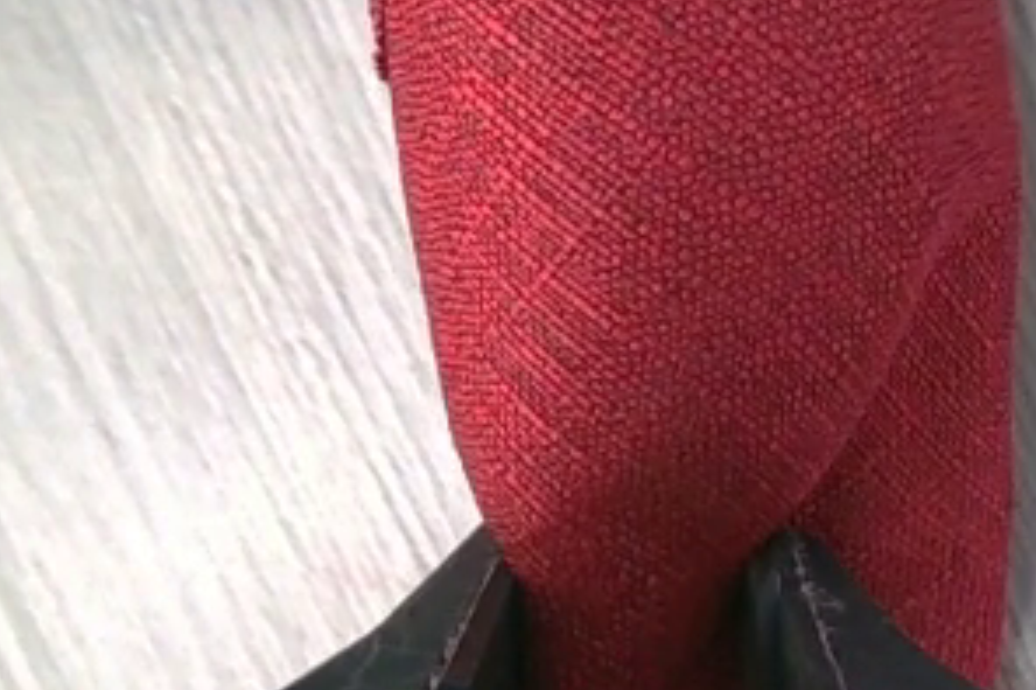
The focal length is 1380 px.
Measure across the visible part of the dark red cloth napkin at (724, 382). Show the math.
Actual span ≈ 5.5 cm
Edges: (450, 409), (1007, 355)
Apparent span = √((1007 - 450)² + (409 - 355)²) = 560 px
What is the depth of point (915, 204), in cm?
11.7
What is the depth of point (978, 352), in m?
0.134
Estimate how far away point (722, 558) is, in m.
0.126
